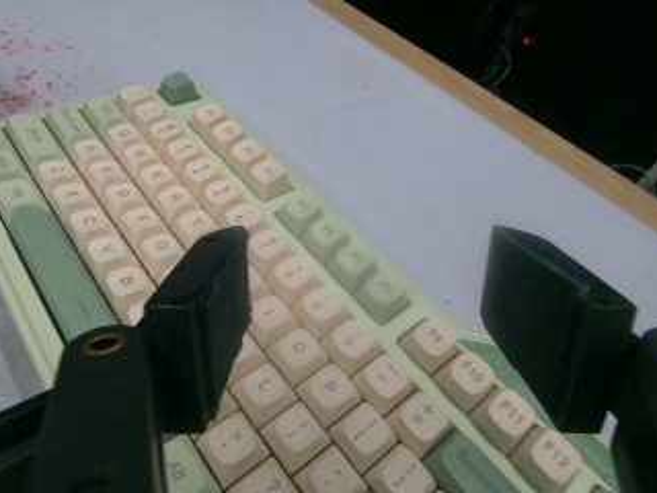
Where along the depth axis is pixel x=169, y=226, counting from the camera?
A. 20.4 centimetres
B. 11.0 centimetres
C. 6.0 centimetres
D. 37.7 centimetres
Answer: A
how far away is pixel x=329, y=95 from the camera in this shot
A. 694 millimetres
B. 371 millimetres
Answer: B
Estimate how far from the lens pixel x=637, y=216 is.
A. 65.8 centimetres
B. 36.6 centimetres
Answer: B
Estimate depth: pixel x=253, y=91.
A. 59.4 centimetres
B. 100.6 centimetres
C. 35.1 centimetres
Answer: C
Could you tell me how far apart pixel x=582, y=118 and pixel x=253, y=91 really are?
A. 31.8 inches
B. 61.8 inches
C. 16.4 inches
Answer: B
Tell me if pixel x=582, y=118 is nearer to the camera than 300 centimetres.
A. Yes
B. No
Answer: A
